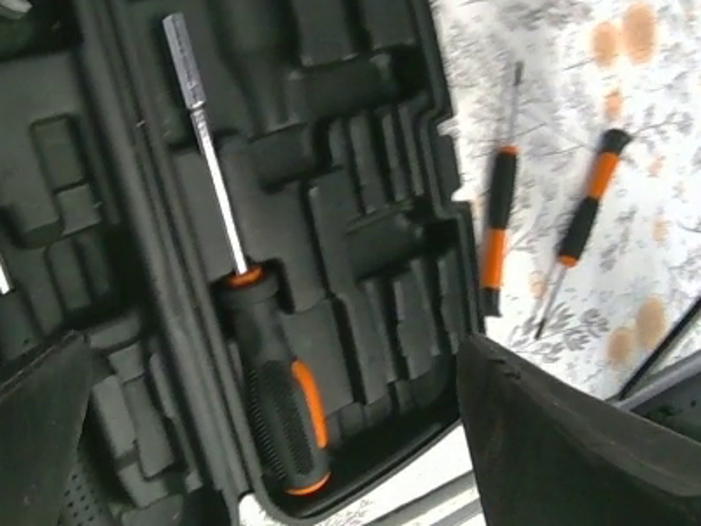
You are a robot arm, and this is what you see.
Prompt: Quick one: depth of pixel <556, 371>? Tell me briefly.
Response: Along the camera's viewing axis, pixel <556, 371> is 445 mm out.

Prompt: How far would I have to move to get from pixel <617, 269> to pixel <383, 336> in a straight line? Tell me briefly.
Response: In the real scene, pixel <617, 269> and pixel <383, 336> are separated by 230 mm, point to point.

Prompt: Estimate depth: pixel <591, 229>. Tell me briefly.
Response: The range from the camera to pixel <591, 229> is 434 mm.

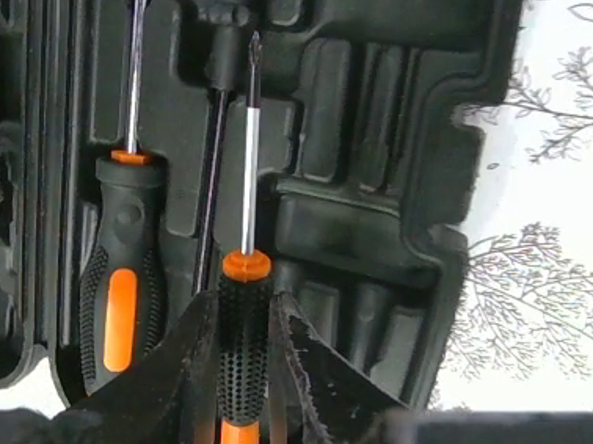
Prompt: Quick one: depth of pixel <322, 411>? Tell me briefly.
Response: Along the camera's viewing axis, pixel <322, 411> is 77 mm out.

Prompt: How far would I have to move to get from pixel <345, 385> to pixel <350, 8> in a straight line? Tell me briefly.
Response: In the real scene, pixel <345, 385> and pixel <350, 8> are separated by 141 mm, point to point.

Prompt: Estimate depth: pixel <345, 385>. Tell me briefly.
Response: The range from the camera to pixel <345, 385> is 88 mm.

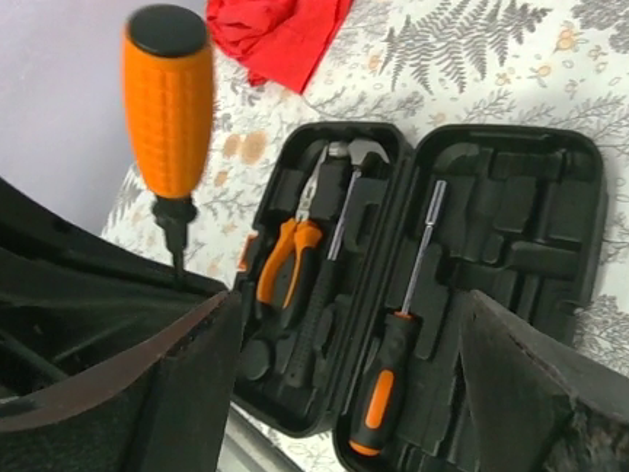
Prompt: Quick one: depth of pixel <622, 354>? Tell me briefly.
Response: Along the camera's viewing axis, pixel <622, 354> is 320 mm out.

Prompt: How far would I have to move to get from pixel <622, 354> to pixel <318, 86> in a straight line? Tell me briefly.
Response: In the real scene, pixel <622, 354> and pixel <318, 86> are separated by 378 mm, point to point.

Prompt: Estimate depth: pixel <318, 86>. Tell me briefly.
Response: The range from the camera to pixel <318, 86> is 573 mm.

